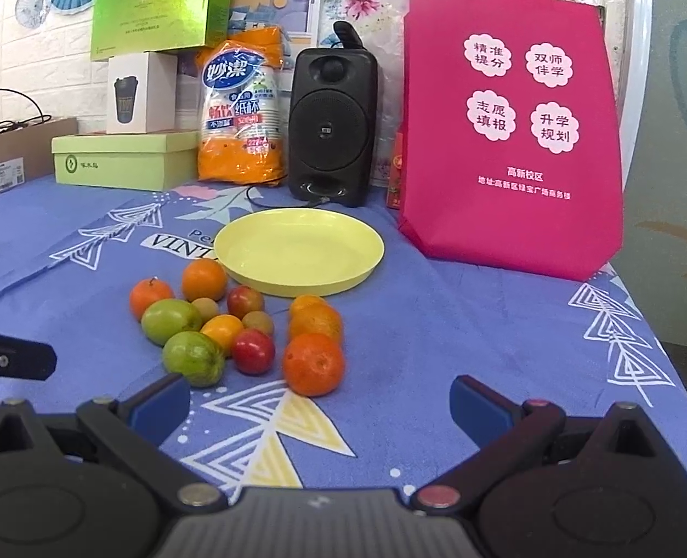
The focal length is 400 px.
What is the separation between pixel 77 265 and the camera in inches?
15.21

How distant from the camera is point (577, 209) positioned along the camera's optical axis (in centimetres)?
45.0

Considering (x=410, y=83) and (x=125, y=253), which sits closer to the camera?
(x=125, y=253)

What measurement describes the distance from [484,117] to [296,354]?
1.271ft

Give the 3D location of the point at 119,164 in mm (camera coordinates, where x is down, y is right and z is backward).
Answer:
(-193, -373, -592)

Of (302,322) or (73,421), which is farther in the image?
(302,322)

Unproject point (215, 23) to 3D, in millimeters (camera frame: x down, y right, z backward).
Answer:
(-426, -207, -559)

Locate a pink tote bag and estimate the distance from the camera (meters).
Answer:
(511,134), 0.465 meters

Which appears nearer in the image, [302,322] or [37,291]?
[302,322]

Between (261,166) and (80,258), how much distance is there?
1.072 ft

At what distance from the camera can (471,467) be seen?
0.06 meters

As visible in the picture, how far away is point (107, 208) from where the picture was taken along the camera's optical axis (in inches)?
20.90

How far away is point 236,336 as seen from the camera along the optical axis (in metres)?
0.28

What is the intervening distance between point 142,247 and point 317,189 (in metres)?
0.27

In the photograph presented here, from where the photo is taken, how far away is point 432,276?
424mm

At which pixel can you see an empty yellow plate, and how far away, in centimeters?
[298, 250], 45.9 centimeters

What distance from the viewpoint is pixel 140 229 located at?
47.2 centimetres

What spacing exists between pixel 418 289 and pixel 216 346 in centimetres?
22.0

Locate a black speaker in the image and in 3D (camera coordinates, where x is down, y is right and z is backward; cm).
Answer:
(333, 125), at (-21.6, -1.3, -54.8)

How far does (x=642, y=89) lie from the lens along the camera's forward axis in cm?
49.3

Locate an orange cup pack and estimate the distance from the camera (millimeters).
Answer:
[242,112], 609 millimeters
